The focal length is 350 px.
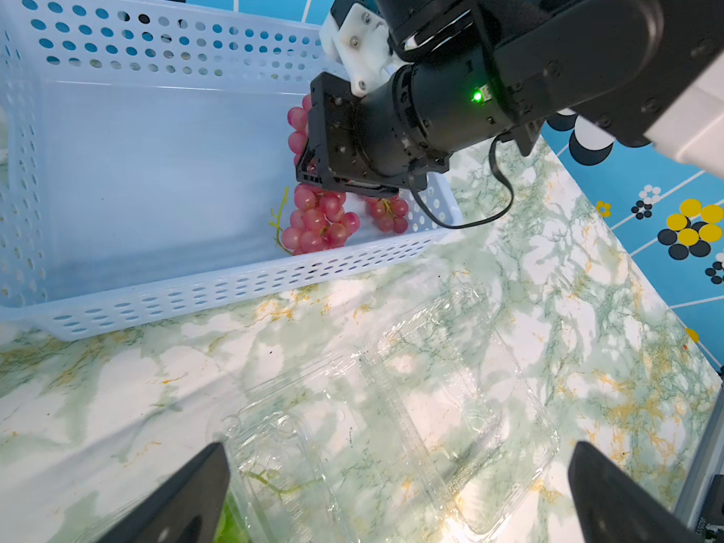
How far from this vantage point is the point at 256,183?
1.217ft

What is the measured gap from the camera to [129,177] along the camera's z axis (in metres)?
0.332

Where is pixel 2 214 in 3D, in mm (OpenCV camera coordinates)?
(-214, -32, 229)

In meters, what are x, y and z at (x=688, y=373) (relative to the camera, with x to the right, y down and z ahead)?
(0.499, 0.146, 0.492)

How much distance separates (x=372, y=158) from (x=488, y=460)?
29.2cm

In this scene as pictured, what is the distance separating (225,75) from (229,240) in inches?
7.18

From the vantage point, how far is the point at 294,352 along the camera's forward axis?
0.319 metres

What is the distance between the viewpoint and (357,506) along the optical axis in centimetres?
28.8

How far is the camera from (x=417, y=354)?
35.7cm

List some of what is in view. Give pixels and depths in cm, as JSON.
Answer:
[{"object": "blue basket", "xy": [148, 293], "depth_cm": 23.6}]

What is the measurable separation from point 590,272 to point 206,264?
0.522 meters

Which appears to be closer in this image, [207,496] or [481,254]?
[207,496]

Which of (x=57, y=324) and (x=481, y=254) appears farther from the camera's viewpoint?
(x=481, y=254)

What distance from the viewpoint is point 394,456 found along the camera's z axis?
312mm

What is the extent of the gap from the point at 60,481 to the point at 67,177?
21.9cm

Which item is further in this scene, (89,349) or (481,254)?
(481,254)

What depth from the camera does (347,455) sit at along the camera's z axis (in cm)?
30.0

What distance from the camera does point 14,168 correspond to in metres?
0.257
